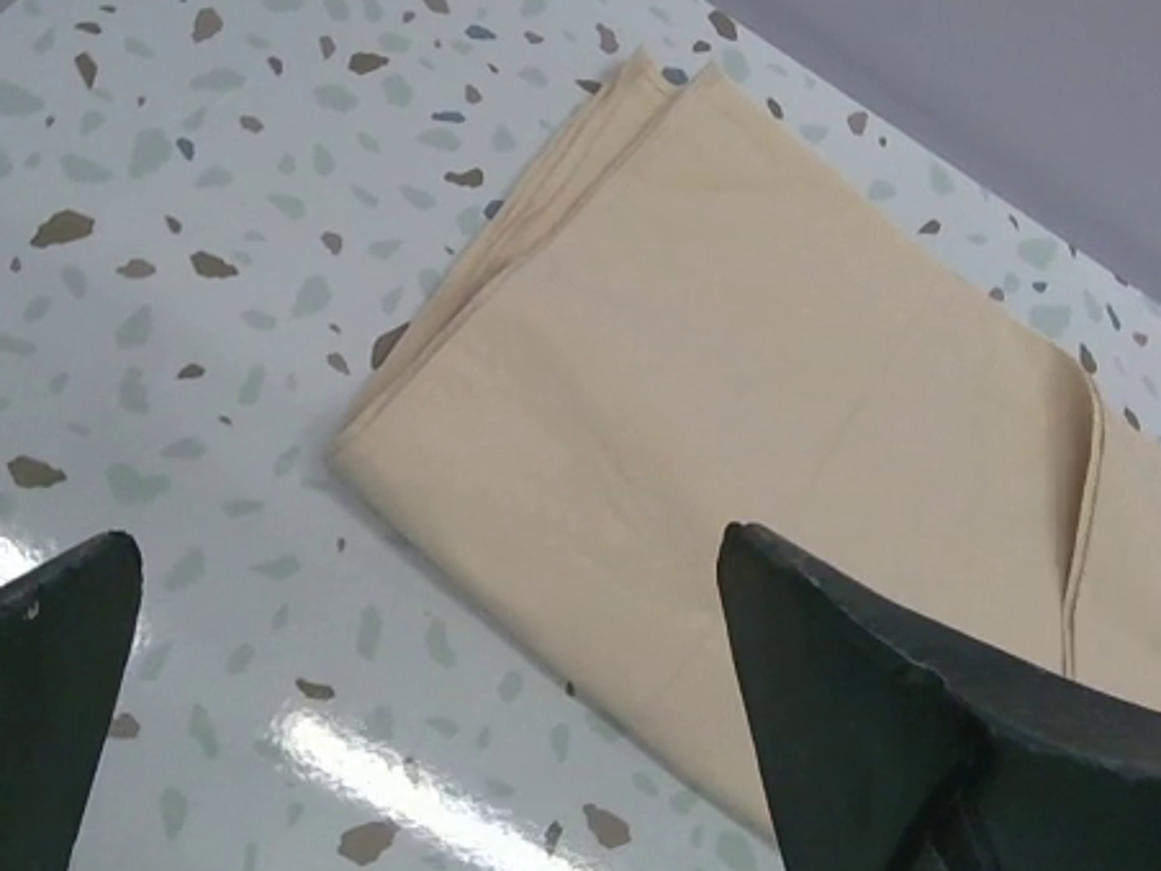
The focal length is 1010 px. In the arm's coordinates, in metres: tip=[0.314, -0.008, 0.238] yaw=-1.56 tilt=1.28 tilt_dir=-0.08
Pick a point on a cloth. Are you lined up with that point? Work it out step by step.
Cloth: at (689, 340)
Where the gripper would land if lowered vertically: (255, 710)
Error right in the picture ≈ 0.182 m
Error up in the picture ≈ 0.170 m
Picture right, in the arm's axes = (cos(yaw), sin(yaw)) = (cos(-1.56), sin(-1.56)) = (0.011, -1.000)
Picture up, in the arm's axes = (-sin(yaw), cos(yaw)) = (1.000, 0.011)
Move = error right × picture right + error up × picture up = 0.182 × (0.011, -1.000) + 0.170 × (1.000, 0.011) = (0.172, -0.180) m
Target = tip + move = (0.314, -0.008) + (0.172, -0.180) = (0.486, -0.188) m
Length of the move = √(0.172² + (-0.180)²) = 0.249 m
Lined up (within 0.02 m)? 0.249 ≥ 0.02, so no
